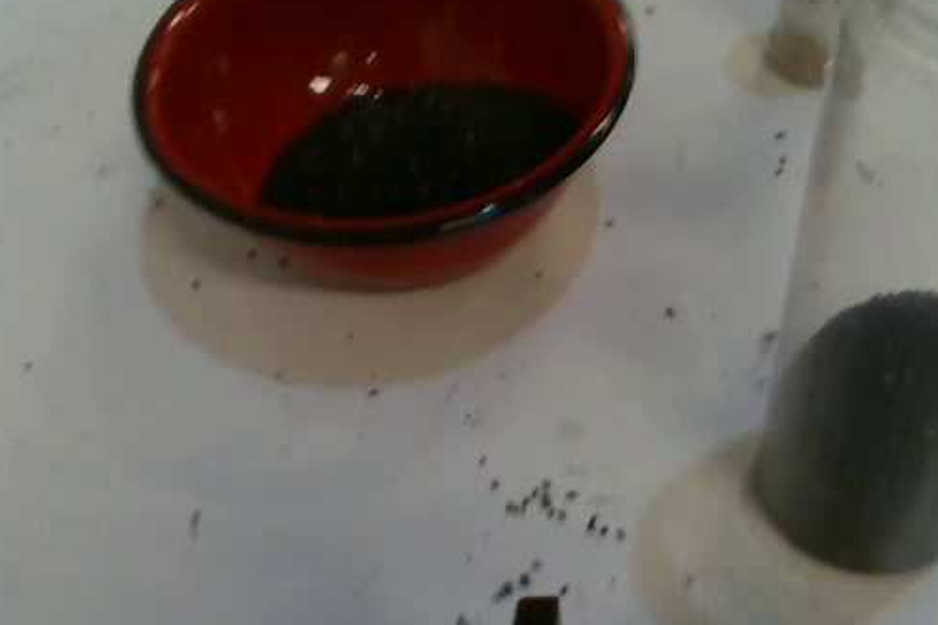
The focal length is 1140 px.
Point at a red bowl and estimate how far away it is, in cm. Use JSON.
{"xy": [257, 54], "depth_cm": 39.9}
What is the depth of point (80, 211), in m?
0.413
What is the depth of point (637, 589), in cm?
32.2
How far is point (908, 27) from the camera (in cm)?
18.5
